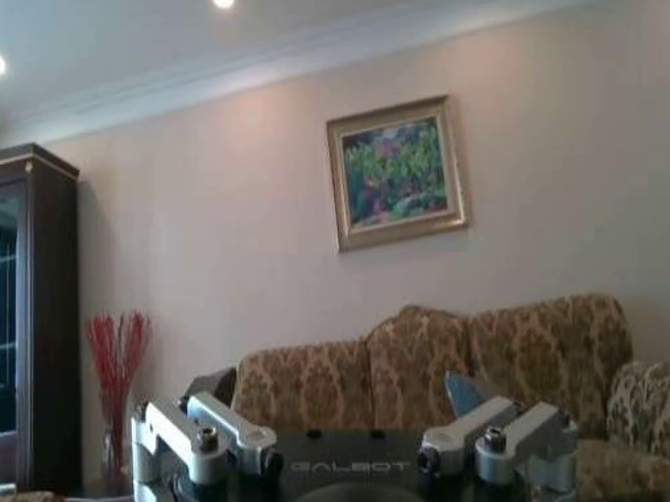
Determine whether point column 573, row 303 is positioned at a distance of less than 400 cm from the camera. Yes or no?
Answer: yes
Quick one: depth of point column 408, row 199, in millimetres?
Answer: 2709 mm
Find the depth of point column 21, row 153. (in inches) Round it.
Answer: 100 in
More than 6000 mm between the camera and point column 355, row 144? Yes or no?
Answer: no
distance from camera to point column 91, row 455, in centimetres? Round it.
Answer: 270 cm
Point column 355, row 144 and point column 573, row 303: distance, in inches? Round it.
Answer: 55 in
